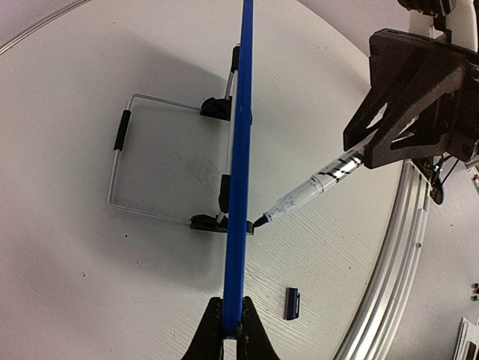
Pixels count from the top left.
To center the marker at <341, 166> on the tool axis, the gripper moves 5.1 centimetres right and 4.2 centimetres up.
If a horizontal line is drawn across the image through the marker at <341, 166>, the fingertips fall below it.
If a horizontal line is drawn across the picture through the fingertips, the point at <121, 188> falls above it.
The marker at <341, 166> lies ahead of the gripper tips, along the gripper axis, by 4.2 centimetres.
